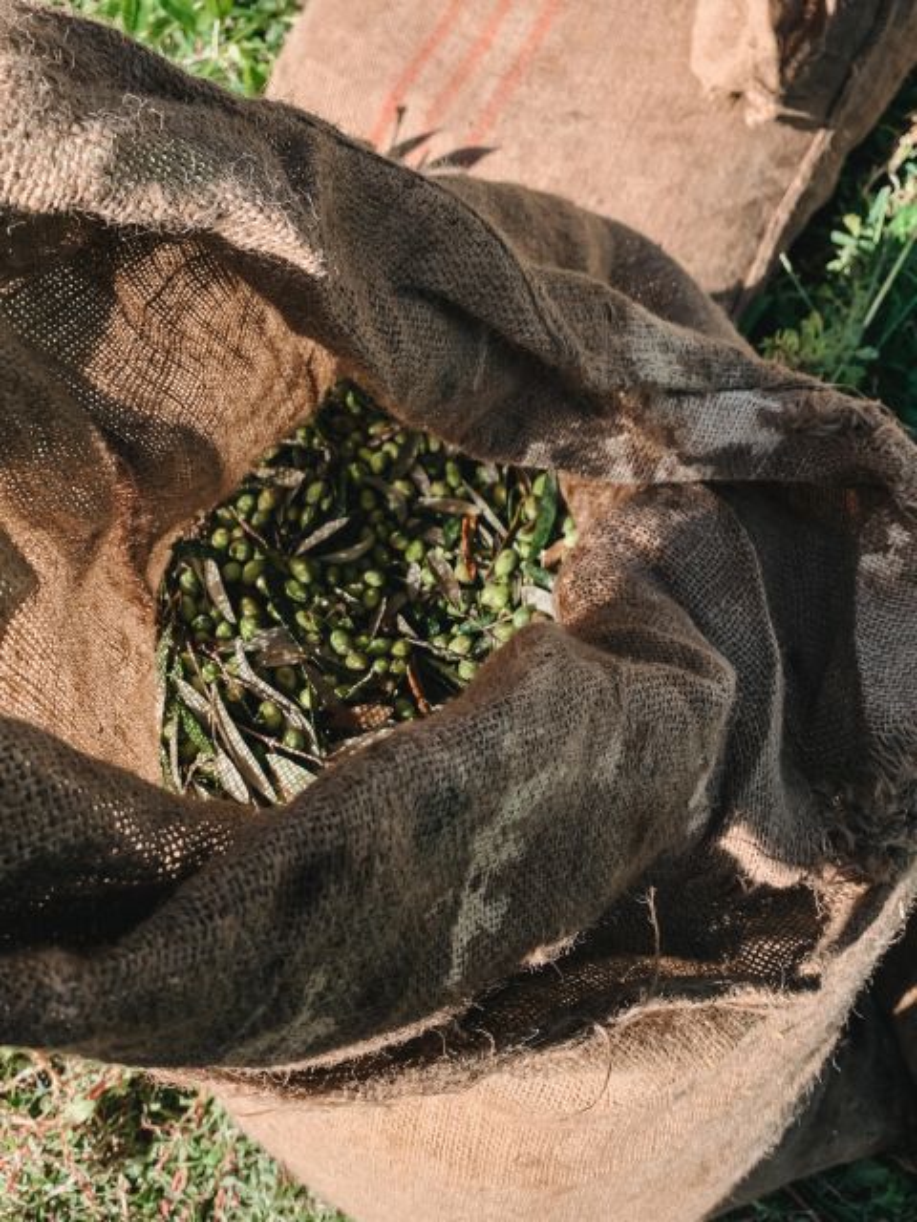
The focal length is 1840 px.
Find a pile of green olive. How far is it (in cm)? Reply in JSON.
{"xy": [342, 598], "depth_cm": 136.7}
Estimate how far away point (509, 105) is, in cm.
155.4
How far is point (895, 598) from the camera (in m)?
1.253
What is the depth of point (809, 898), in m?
1.205
